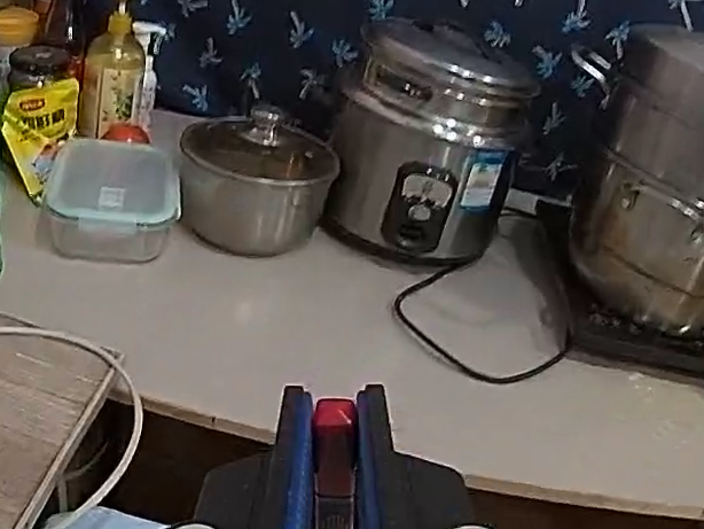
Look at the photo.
Treating the image as a 2D array with row 0 at the bottom, is the hob at <661, 348> in a higher-numbered row than the rice cooker at <429, 155>?
A: no B: yes

A

If this photo were printed on thin paper and viewed through the back against a light, would the rice cooker at <429, 155> appear to the right or left of the hob at <661, 348>?
A: right B: left

A

